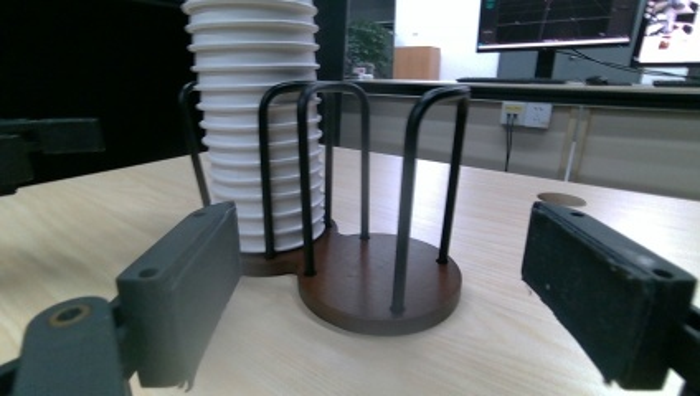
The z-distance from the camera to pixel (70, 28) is 101.2 cm.
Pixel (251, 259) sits 25.2 cm from the camera.
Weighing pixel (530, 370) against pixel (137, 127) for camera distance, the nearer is pixel (530, 370).
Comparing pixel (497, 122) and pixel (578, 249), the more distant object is pixel (497, 122).
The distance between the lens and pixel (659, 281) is 5.8 cm.
